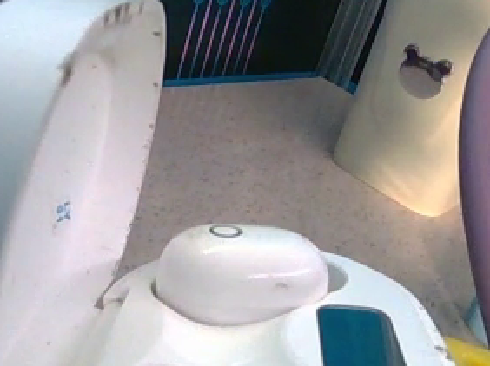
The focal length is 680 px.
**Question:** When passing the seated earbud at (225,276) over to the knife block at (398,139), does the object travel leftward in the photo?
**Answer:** No.

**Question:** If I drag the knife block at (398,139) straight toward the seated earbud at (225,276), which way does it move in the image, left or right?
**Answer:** Left.

